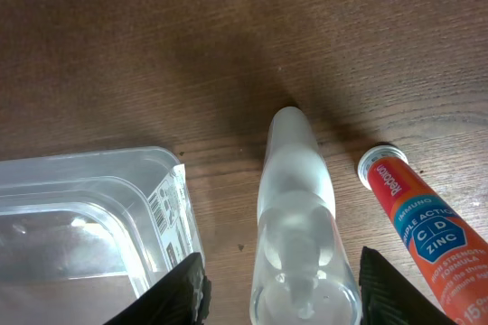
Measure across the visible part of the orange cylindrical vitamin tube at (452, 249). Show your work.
Physical size ≈ 2.8 cm
Edges: (424, 277), (473, 229)
Size in the image = √((473 − 424)² + (277 − 229)²) = 69 px
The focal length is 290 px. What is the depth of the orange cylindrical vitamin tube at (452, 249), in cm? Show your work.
Distance from the camera = focal length × physical size / size in the image = 290 × 2.8 / 69 = 11.8 cm
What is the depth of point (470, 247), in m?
0.11
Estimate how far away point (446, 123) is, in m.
0.20
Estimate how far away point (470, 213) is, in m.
0.22
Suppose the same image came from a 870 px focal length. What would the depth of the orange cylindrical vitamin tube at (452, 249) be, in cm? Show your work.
Distance from the camera = focal length × physical size / size in the image = 870 × 2.8 / 69 = 35.3 cm
